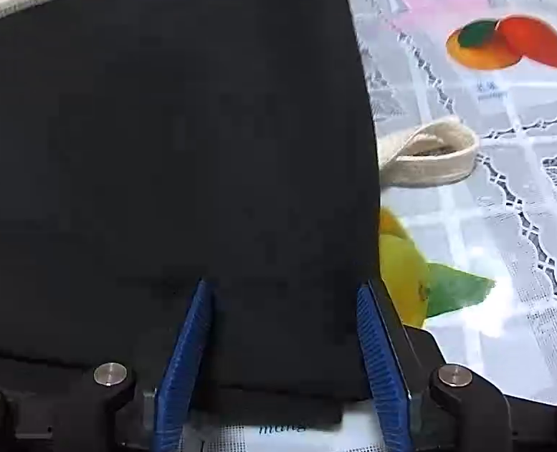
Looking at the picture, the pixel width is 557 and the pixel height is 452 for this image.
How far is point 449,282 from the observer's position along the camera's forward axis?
13.7 centimetres

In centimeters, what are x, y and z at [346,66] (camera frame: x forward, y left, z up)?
(14.8, -2.4, 5.6)

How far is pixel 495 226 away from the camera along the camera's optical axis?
5.74 inches

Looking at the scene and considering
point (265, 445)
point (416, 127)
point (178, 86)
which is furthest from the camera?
point (416, 127)

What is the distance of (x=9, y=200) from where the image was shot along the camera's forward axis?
140 millimetres

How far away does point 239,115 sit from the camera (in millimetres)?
145

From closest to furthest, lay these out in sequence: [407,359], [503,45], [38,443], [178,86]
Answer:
1. [38,443]
2. [407,359]
3. [178,86]
4. [503,45]

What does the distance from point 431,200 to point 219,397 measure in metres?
0.10

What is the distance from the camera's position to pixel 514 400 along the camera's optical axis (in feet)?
0.25

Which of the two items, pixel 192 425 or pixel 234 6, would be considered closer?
pixel 192 425

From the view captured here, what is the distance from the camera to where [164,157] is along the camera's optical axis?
144mm

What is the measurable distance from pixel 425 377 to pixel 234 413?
0.06m

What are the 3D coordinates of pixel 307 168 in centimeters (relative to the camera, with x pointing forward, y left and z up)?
(13.6, -0.9, 1.8)

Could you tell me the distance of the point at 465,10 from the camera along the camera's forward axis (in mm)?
236

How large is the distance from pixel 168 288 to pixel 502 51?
0.684 feet

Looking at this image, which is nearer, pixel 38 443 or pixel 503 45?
pixel 38 443

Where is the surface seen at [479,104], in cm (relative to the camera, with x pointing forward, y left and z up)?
(18.4, -9.3, 5.5)

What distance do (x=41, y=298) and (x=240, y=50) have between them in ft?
0.37

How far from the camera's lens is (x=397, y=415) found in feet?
0.24

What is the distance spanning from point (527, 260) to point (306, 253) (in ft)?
0.26

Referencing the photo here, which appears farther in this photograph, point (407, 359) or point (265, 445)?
point (265, 445)

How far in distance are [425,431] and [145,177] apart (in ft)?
0.37

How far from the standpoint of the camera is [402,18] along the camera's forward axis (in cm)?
23.6
